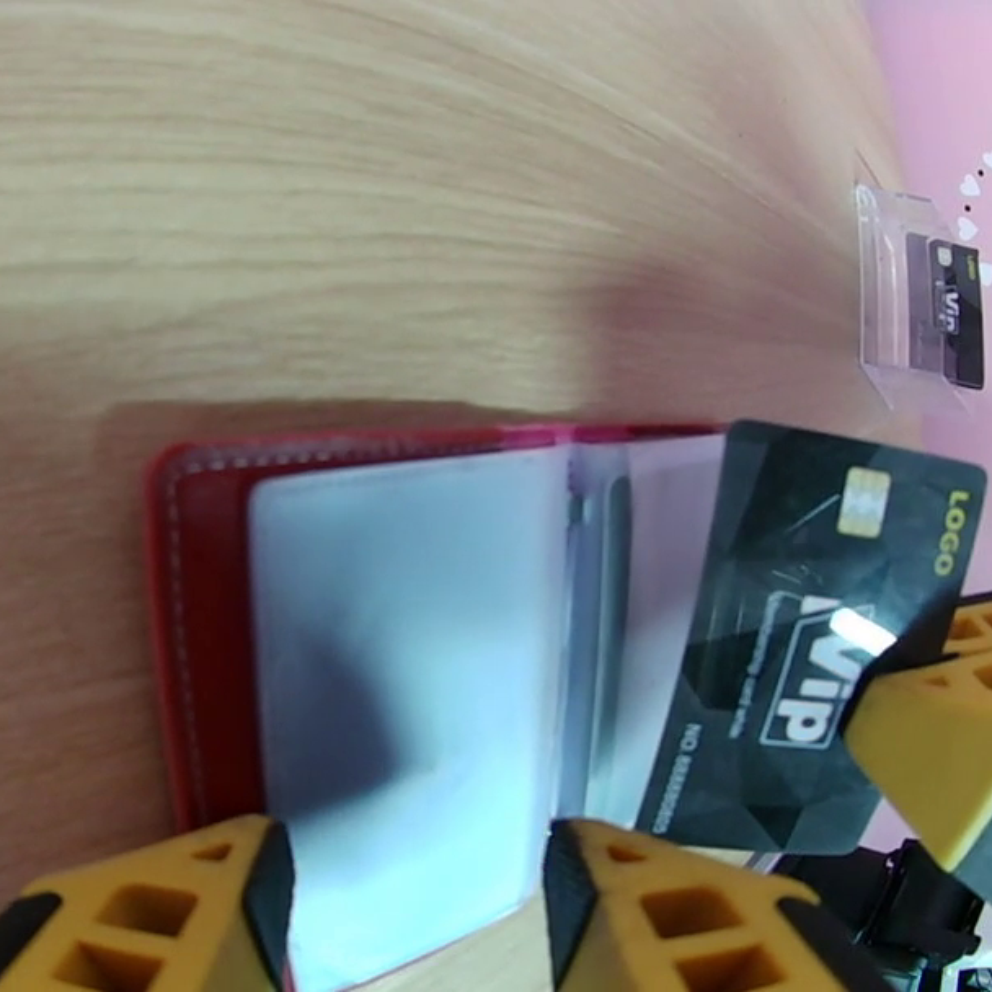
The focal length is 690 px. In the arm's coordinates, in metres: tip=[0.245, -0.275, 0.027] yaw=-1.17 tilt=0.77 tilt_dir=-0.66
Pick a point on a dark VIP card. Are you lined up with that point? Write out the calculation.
Dark VIP card: pixel (841, 535)
Spot straight below the gripper: (376, 817)
Error right in the image ≈ 0.063 m
Error up in the image ≈ 0.043 m
Image right, in the arm's axes = (cos(yaw), sin(yaw)) = (cos(-1.17), sin(-1.17)) = (0.390, -0.921)
Image up, in the arm's axes = (-sin(yaw), cos(yaw)) = (0.921, 0.390)
Move = error right × image right + error up × image up = 0.063 × (0.390, -0.921) + 0.043 × (0.921, 0.390) = (0.064, -0.041) m
Target = tip + move = (0.245, -0.275) + (0.064, -0.041) = (0.309, -0.316) m
Length of the move = √(0.064² + (-0.041)²) = 0.076 m
Lined up (within 0.02 m)? 0.076 ≥ 0.02, so no
